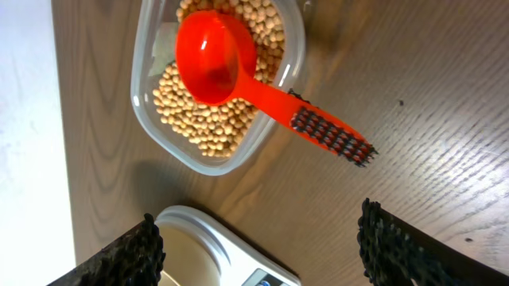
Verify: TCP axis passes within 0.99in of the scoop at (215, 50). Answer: no
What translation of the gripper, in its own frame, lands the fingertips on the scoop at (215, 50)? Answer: 1.1in to the left, then 2.1in up, then 5.3in forward
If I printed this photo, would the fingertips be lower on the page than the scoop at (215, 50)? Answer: yes
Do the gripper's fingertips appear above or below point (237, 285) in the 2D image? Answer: above
